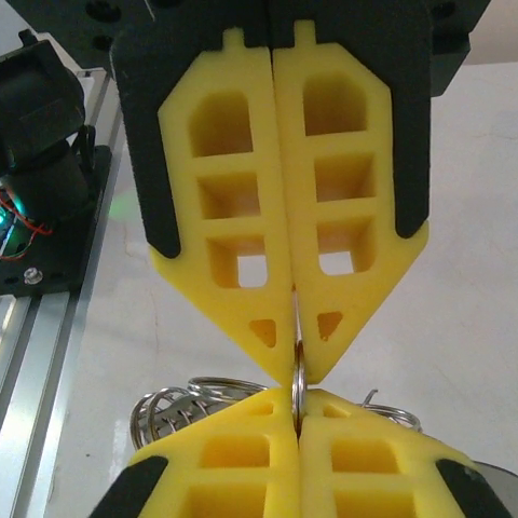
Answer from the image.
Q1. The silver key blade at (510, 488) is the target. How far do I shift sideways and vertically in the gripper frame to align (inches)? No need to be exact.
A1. Right 5 in, down 6 in

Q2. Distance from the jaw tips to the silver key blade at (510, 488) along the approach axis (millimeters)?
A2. 85 mm

